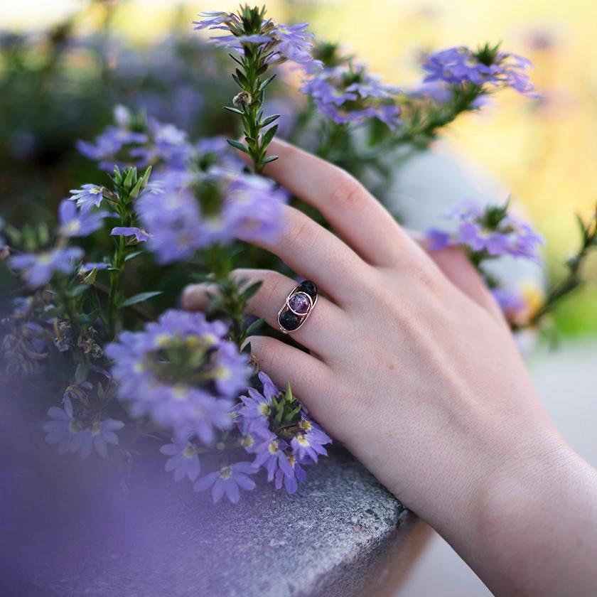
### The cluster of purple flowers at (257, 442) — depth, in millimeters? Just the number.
343

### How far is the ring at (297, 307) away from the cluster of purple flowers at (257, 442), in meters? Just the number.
0.06

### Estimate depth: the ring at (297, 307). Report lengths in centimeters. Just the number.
37

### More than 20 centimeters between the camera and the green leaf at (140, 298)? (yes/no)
yes

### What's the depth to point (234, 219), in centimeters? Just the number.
26

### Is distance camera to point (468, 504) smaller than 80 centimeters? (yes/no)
yes

